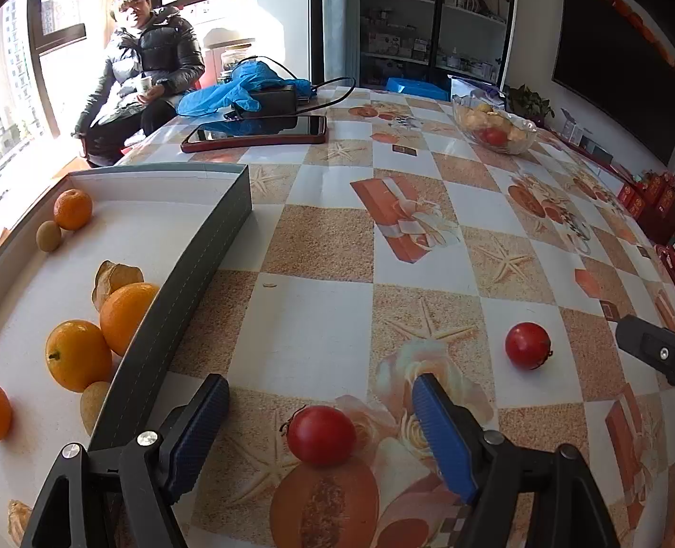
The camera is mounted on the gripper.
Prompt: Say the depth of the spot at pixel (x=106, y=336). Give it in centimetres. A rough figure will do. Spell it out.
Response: Ten centimetres

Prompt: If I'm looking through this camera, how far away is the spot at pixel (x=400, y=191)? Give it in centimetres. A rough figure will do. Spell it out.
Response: Twenty-two centimetres

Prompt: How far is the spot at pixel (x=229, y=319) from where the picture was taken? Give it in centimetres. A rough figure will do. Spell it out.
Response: Fourteen centimetres

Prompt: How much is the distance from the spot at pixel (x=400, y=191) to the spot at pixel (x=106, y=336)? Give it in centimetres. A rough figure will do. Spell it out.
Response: Twenty-one centimetres

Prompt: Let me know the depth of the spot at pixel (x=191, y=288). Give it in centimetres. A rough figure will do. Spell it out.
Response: Thirteen centimetres

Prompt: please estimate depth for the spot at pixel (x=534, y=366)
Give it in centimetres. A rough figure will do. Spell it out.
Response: Twelve centimetres

